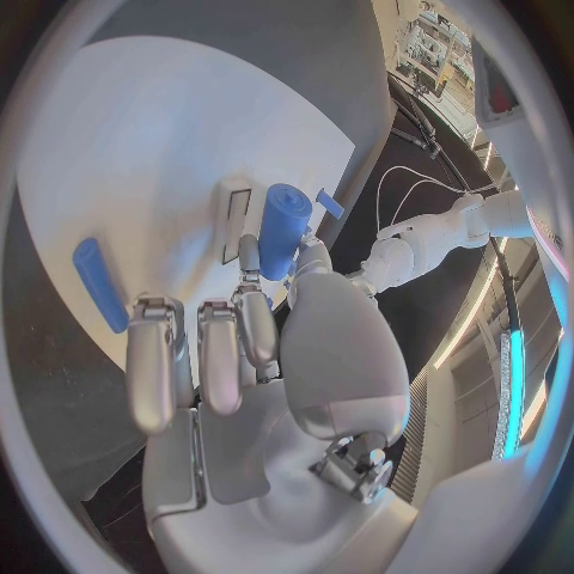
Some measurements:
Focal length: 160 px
- Euclidean the spot at pixel <404, 176>–the spot at pixel <336, 134> (millimeters): 542
- the spot at pixel <316, 126> or the spot at pixel <353, 182> in front: spot at pixel <316, 126>
- depth reading for the spot at pixel <159, 250> (millimeters): 85
- the spot at pixel <336, 134> distance from lens (millimeters): 174
